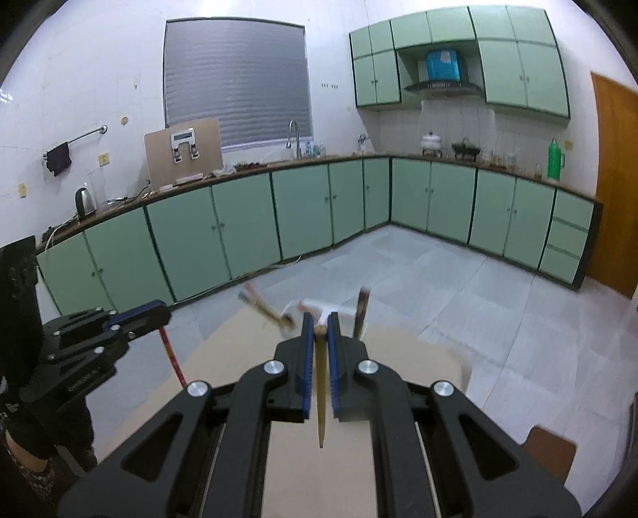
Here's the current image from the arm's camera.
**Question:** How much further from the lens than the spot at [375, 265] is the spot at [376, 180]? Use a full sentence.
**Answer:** Compared with the spot at [375, 265], the spot at [376, 180] is farther from the lens by 43 centimeters.

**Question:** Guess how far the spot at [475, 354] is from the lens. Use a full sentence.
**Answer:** The camera sees the spot at [475, 354] at a depth of 97 centimeters.

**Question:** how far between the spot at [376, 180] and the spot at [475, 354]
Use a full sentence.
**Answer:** The distance from the spot at [376, 180] to the spot at [475, 354] is 182 centimeters.

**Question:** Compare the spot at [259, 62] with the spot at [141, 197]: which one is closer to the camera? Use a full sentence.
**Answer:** Checking the spot at [259, 62] against the spot at [141, 197], the one with less depth is the spot at [141, 197].

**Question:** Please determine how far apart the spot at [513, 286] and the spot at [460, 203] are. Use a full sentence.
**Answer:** The vector from the spot at [513, 286] to the spot at [460, 203] has a length of 88 centimeters.

